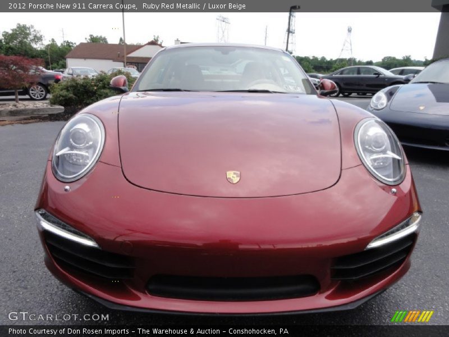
Question: How far does the camera sit from the windshield at pixel (224,71)? Roughly is fine. Reply in plain English.
Answer: Relative to the camera, the windshield at pixel (224,71) sits at a depth of 3.8 m.

Question: How far does the camera sit from the front bumper at pixel (227,240)? Roughly is fine. Reply in plain English.
Answer: Relative to the camera, the front bumper at pixel (227,240) sits at a depth of 2.1 m.

Question: How far does the camera sit from the lower air intake grille at pixel (233,287)? Roughly is fine. Reply in plain English.
Answer: Relative to the camera, the lower air intake grille at pixel (233,287) sits at a depth of 2.2 m.

Question: How far does the camera sit from the car hood at pixel (229,143)? Roughly is fine. Reply in plain English.
Answer: Relative to the camera, the car hood at pixel (229,143) sits at a depth of 2.5 m.

Question: How far does the camera sit from the car roof at pixel (224,45)? Roughly is fine. Reply in plain English.
Answer: Relative to the camera, the car roof at pixel (224,45) sits at a depth of 4.1 m.

Question: Please, the length of the car hood at pixel (229,143)? Roughly is fine. Reply in plain English.
Answer: From one end to the other, the car hood at pixel (229,143) is roughly 1.1 m.

